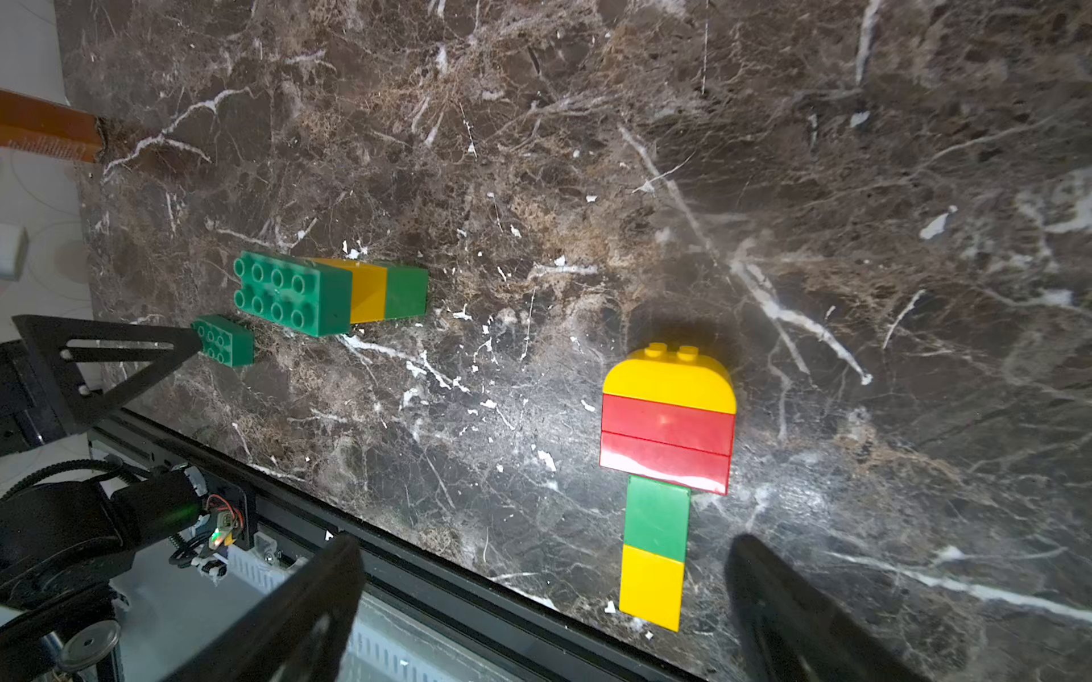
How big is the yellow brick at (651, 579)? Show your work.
Actual span ≈ 3.7 cm
Opposite edges: (648, 621), (654, 553)
Span in pixels = √((654 - 648)² + (621 - 553)²) = 68 px
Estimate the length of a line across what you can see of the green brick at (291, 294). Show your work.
Actual span ≈ 3.5 cm
Opposite edges: (284, 325), (301, 258)
Span in pixels = √((301 - 284)² + (325 - 258)²) = 69 px
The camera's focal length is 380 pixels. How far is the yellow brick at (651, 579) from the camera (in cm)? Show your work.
Distance = focal length · actual span / span in pixels = 380 · 3.7 / 68 = 20.7 cm
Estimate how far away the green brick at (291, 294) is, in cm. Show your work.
Distance = focal length · actual span / span in pixels = 380 · 3.5 / 69 = 19.3 cm
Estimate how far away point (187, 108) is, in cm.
37.2
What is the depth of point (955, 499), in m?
0.174
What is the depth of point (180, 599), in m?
0.509
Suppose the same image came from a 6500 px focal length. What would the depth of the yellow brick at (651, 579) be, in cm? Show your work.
Distance = focal length · actual span / span in pixels = 6500 · 3.7 / 68 = 353.7 cm
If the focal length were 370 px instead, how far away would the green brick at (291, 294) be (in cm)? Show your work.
Distance = focal length · actual span / span in pixels = 370 · 3.5 / 69 = 18.8 cm
